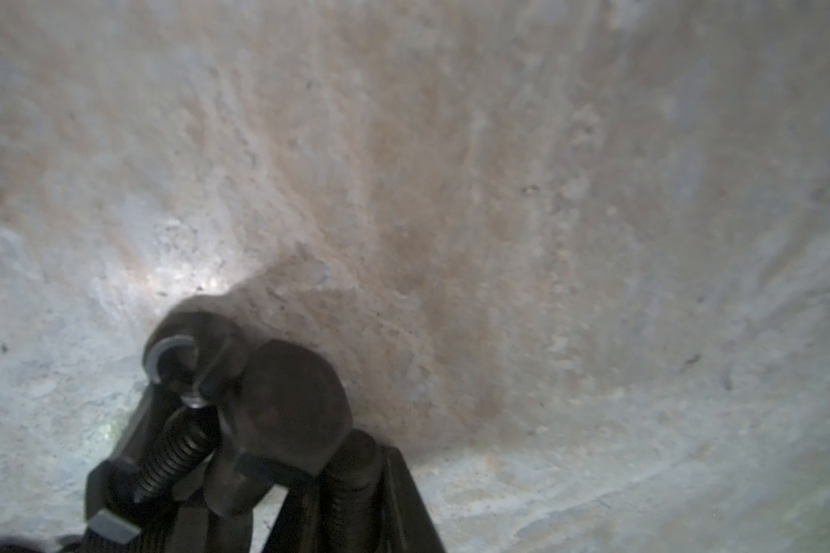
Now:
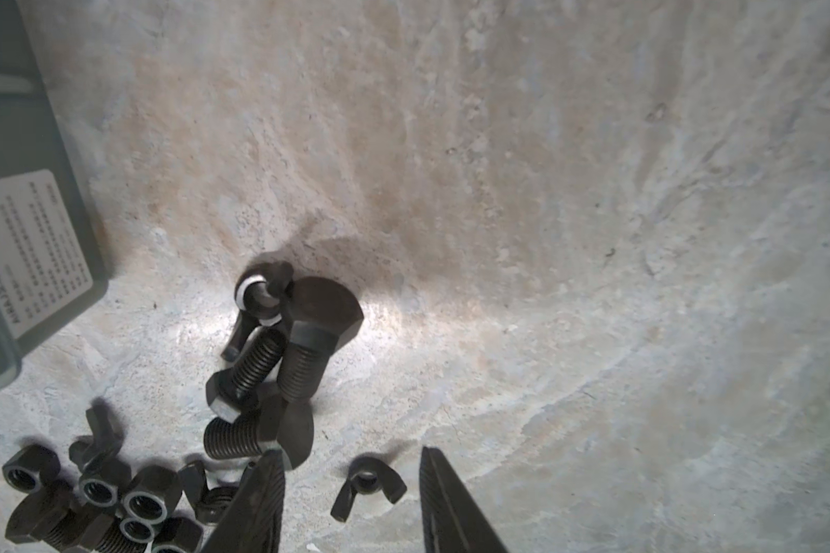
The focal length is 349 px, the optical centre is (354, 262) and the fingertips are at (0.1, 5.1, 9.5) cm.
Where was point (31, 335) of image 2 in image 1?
out of view
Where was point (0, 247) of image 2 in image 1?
out of view
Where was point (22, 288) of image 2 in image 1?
out of view
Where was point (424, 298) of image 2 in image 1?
[436, 385]
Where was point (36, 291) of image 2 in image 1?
out of view
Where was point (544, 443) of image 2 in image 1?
[536, 546]
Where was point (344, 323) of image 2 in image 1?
[322, 444]
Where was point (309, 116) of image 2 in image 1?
[308, 83]
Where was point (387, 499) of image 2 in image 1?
out of view
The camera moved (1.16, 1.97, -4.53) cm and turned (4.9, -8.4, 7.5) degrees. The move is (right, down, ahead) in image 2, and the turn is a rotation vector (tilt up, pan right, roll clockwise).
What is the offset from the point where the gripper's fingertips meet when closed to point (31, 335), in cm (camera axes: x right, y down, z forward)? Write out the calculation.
Match in image 1: out of view, so can't triangulate
Depth by eye ≈ 9.4 cm
Right of the camera ≈ -8.7 cm
Down from the camera ≈ 1.8 cm
From the fingertips = (right, down, depth) - fingertips = (-8.7, 1.8, 9.4) - (0.1, 5.1, 9.5) = (-8.8, -3.3, -0.1) cm
Between the fingers? no
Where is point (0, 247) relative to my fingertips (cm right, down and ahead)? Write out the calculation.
Match in image 1: out of view, so can't triangulate
Depth by eye ≈ 8.7 cm
Right of the camera = (x - centre x) * depth / focal length = (0 - 354) * 8.7 / 349 = -8.8 cm
Down from the camera = (y - centre y) * depth / focal length = (247 - 262) * 8.7 / 349 = -0.4 cm
From the fingertips = (right, down, depth) - fingertips = (-8.8, -0.4, 8.7) - (0.1, 5.1, 9.5) = (-8.9, -5.5, -0.8) cm
Between the fingers? no
